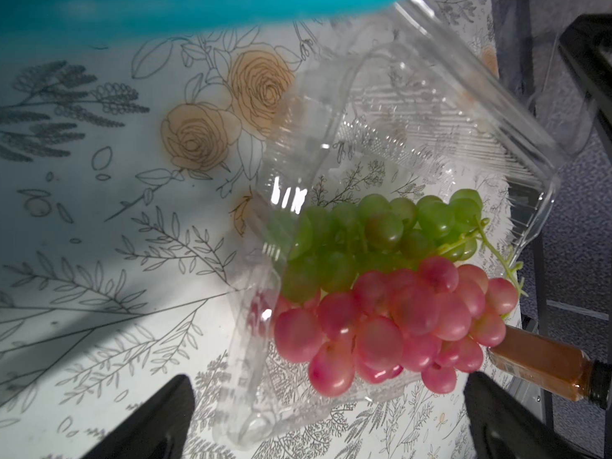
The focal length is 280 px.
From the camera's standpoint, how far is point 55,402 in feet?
0.345

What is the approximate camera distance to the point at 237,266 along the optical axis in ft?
0.456

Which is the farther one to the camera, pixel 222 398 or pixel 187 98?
pixel 222 398

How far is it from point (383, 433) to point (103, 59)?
273 millimetres

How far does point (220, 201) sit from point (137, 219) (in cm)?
3.3

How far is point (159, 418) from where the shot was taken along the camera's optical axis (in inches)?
3.11

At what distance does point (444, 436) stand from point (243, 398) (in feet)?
0.822

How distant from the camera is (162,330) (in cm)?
12.2

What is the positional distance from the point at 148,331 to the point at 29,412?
0.039 meters

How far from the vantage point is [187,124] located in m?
0.120

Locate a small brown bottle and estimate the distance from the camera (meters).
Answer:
[549, 367], 0.284 meters

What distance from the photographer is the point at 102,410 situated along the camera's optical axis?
11.3cm

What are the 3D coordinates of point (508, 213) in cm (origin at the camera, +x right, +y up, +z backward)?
(25.4, 1.8, -33.5)

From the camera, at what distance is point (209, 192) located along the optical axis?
5.04 inches

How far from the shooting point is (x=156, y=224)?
117 mm

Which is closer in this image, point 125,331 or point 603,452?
point 125,331

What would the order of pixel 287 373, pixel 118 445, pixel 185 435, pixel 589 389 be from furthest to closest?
pixel 589 389
pixel 287 373
pixel 185 435
pixel 118 445

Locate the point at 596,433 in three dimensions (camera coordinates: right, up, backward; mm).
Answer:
(521, -343, -469)

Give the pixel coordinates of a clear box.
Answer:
(251, 401)
